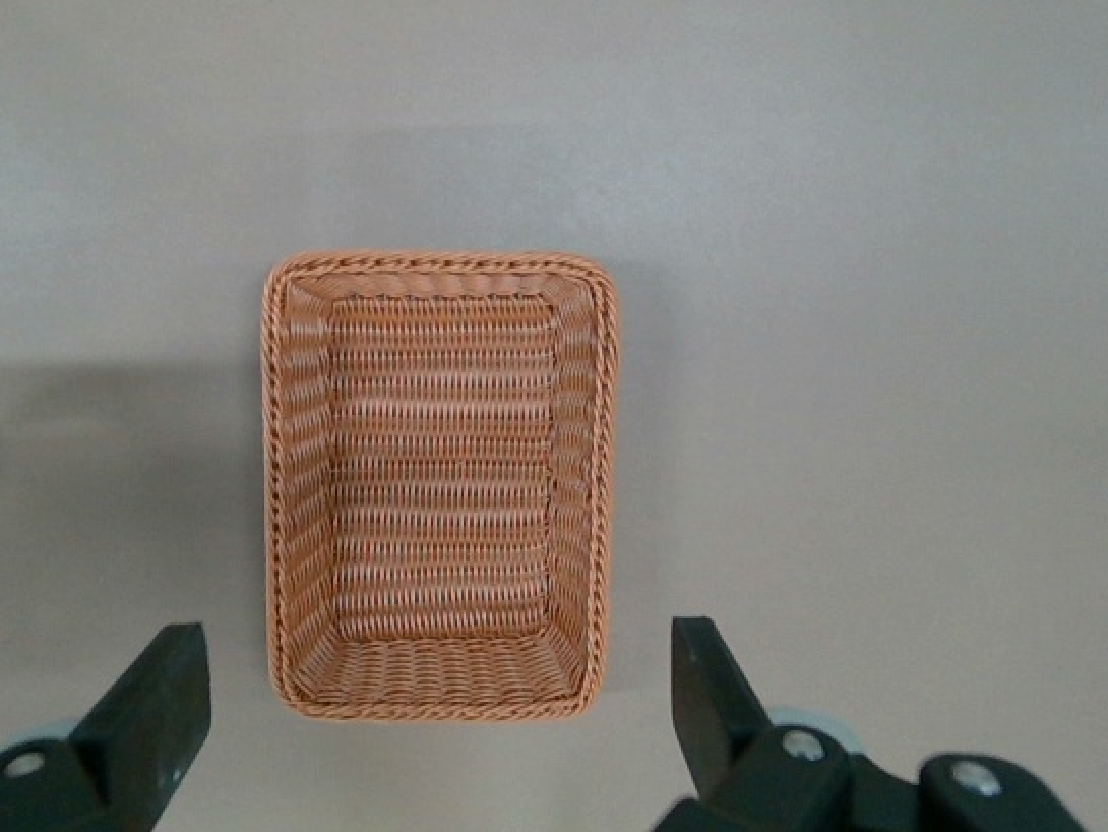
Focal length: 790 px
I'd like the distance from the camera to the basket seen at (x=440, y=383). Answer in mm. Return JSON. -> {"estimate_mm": 601}
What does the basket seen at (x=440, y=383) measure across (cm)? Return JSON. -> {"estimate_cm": 24.2}
